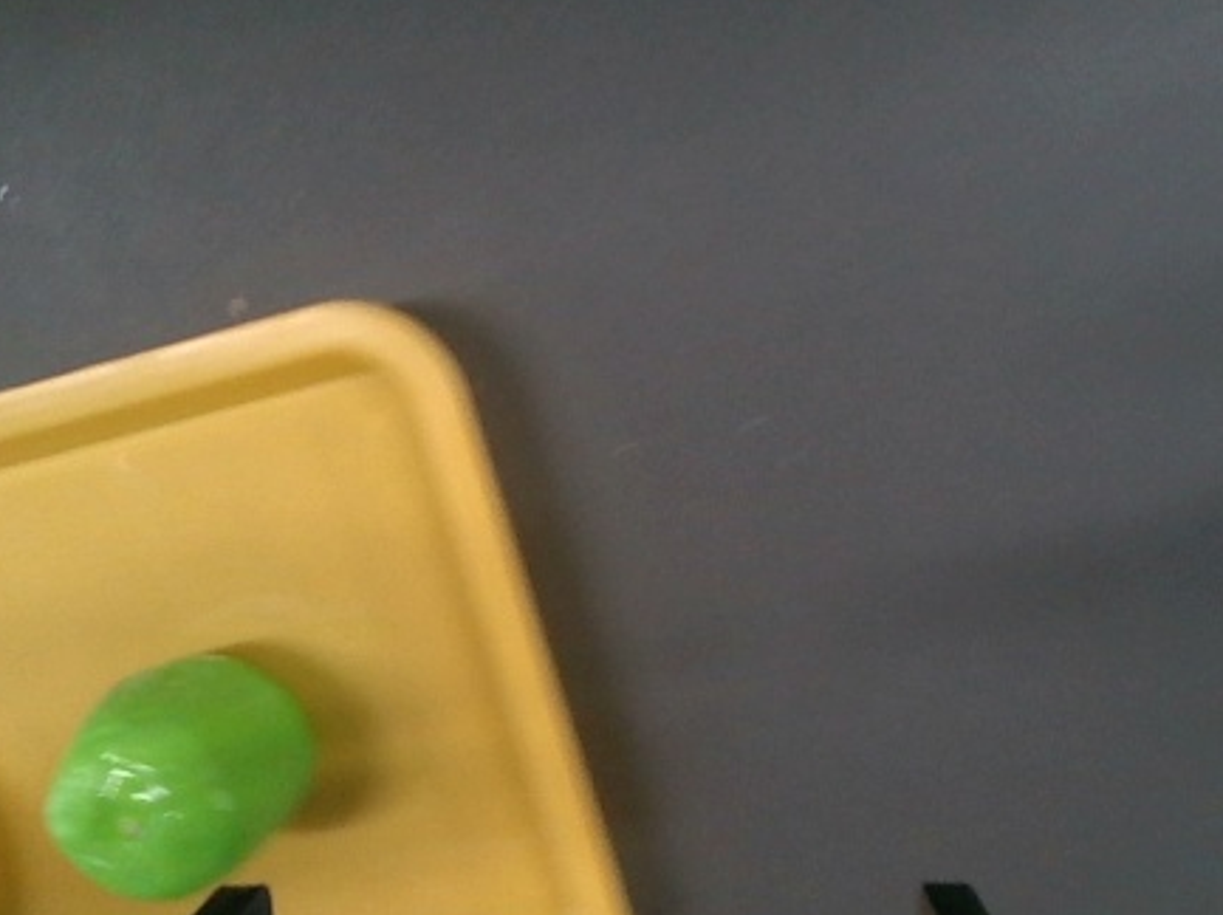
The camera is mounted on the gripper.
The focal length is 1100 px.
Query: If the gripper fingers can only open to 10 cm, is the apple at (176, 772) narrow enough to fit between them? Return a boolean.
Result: true
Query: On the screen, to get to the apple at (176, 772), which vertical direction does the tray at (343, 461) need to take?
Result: down
